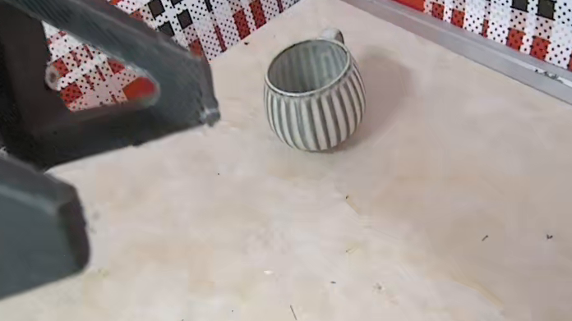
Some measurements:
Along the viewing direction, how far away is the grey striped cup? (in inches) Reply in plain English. Relative to the camera, the grey striped cup sits at a depth of 20.0 inches.
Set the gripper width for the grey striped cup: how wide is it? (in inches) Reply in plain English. From the image, the width of the grey striped cup is estimated at 3.8 inches.
